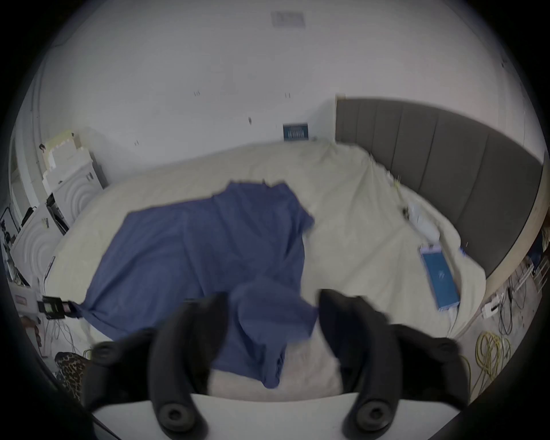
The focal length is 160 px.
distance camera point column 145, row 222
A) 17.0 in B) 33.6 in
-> A)
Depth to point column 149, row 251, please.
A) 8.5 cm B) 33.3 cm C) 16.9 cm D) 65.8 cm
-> B)
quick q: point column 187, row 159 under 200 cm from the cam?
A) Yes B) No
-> A)
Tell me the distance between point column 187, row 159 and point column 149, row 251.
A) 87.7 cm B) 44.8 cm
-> A)
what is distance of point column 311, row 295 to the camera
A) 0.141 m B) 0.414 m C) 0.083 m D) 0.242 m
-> D)
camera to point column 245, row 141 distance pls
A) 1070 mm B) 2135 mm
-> A)
